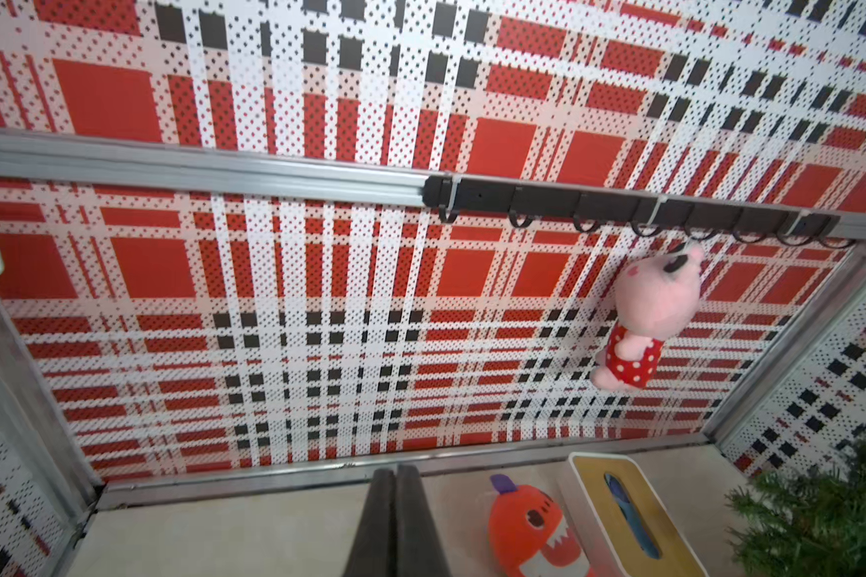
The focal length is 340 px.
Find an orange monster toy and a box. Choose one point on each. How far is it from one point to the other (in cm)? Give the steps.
Orange monster toy: pixel (535, 546), depth ~ 41.9 cm
Box: pixel (652, 567), depth ~ 44.6 cm
Difference in the image plane ~ 17.3 cm
Depth difference = 44.6 - 41.9 = 2.7 cm
Straight-line distance = sqrt(difference in the image plane**2 + depth difference**2) = sqrt(17.3**2 + 2.7**2) = 17.5 cm
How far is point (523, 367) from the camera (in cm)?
58.8
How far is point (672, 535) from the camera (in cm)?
48.2
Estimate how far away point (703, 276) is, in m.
0.536
